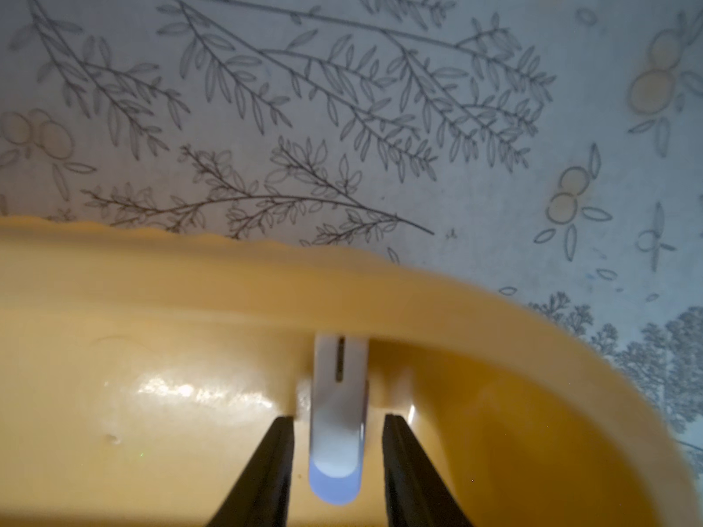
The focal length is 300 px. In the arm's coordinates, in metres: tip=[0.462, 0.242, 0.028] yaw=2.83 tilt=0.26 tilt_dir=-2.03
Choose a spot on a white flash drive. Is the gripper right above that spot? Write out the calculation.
White flash drive: pixel (338, 411)
Spot straight below the gripper: (340, 431)
Offset right in the picture ≈ -0.001 m
Offset up in the picture ≈ 0.012 m
Picture right, in the arm's axes = (cos(yaw), sin(yaw)) = (cos(2.83), sin(2.83)) = (-0.952, 0.307)
Picture up, in the arm's axes = (-sin(yaw), cos(yaw)) = (-0.307, -0.952)
Move = offset right × picture right + offset up × picture up = -0.001 × (-0.952, 0.307) + 0.012 × (-0.307, -0.952) = (-0.003, -0.012) m
Goal = tip + move = (0.462, 0.242) + (-0.003, -0.012) = (0.459, 0.230) m
Length of the move = √((-0.003)² + (-0.012)²) = 0.012 m
Lined up (within 0.02 m)? 0.012 < 0.02, so yes
